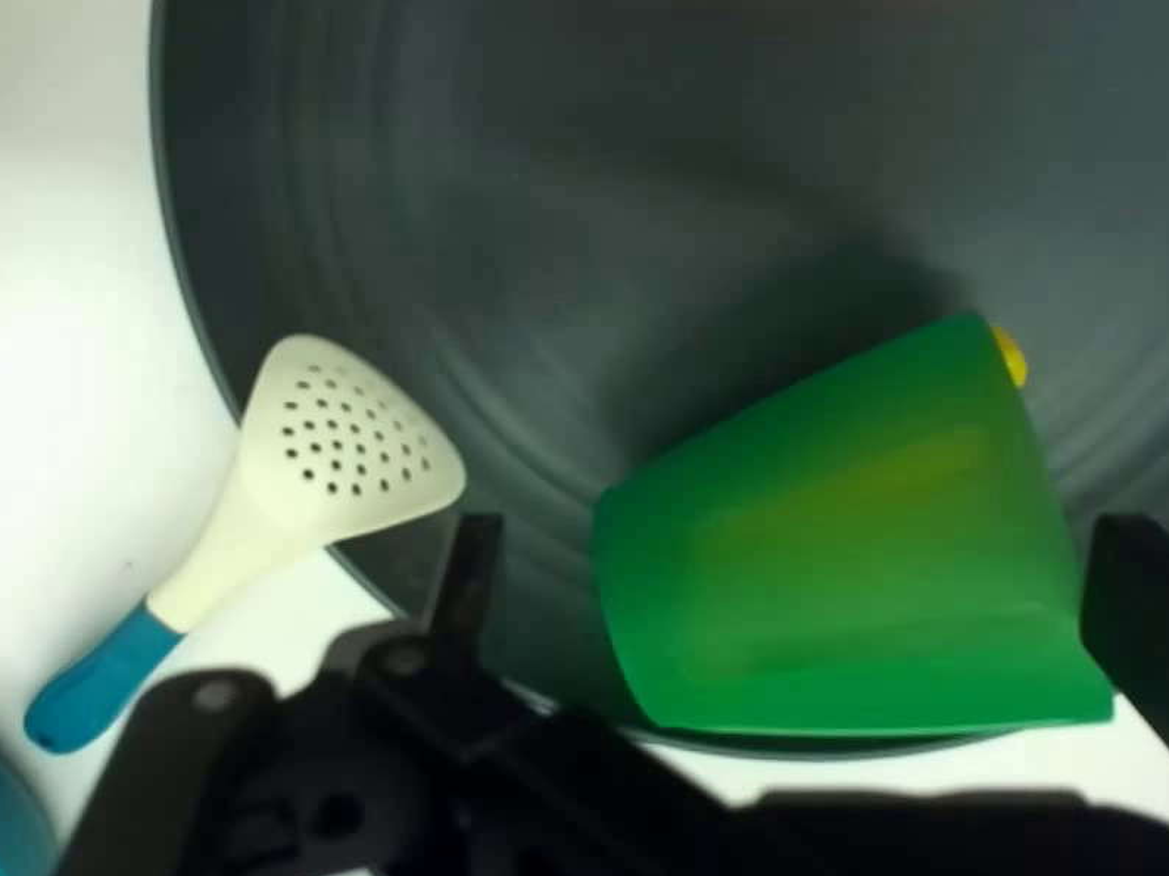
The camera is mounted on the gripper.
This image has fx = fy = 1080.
- Before I do anything, I need to know how wide the cup is. Report lengths in cm. Number only.
= 8.4
- So how far away from us is the cup in this picture, in cm? Number only.
= 18.7
- For the log: distance between the slotted spoon @ column 336, row 445 and the cup @ column 842, row 544, in cm? Number only.
= 9.0
